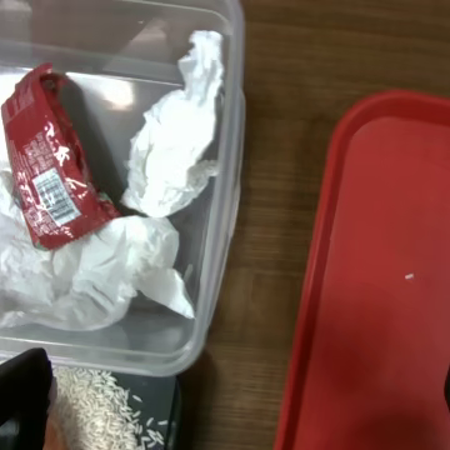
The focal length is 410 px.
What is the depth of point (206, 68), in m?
0.221
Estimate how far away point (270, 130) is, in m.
0.294
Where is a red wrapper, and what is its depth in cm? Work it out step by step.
Position in the image: (65, 208)
Edges: (18, 83), (79, 237)
Span in the image = √((79 - 18)² + (237 - 83)²) = 166 px
Real span ≈ 10.6 cm
Distance from the camera = focal length × real span / span in the image = 410 × 10.6 / 166 = 26.2 cm
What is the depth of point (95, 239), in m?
0.257
